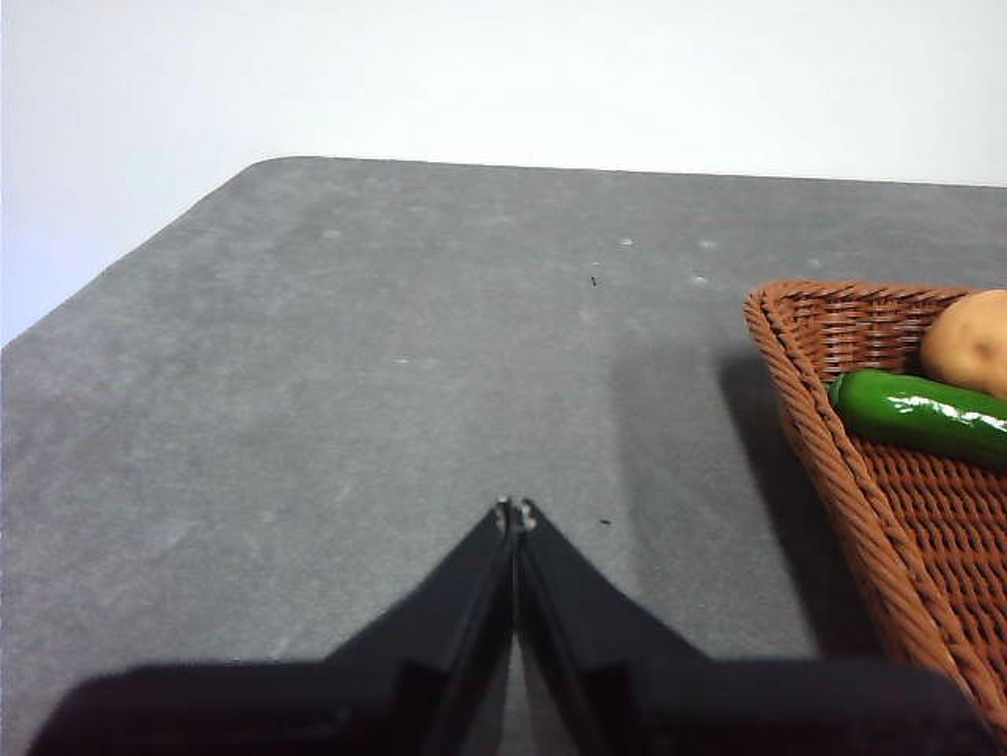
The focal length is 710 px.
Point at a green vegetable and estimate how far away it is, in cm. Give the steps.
Position in the image: (907, 410)
Edge pixels: (912, 445), (928, 380)
Size in the image = √((928 - 912)² + (445 - 380)²) = 67 px
True size ≈ 3.1 cm
Depth = focal length × true size / size in the image = 710 × 3.1 / 67 = 32.9 cm
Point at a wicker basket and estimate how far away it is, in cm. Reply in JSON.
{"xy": [918, 518], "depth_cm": 29.6}
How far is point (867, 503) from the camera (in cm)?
22.6
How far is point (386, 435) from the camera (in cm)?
35.0
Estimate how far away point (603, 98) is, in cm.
70.2
